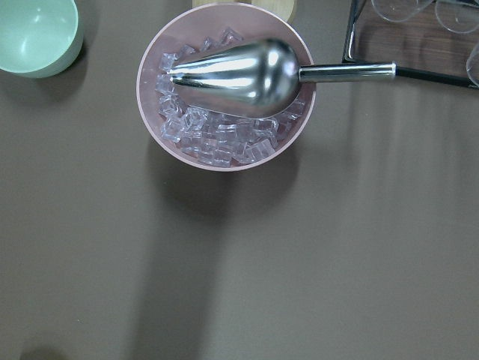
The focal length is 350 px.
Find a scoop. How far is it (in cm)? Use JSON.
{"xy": [251, 79], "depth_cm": 36.4}
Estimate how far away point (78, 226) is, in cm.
45.1
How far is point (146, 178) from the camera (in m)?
0.46
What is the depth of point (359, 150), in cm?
45.8
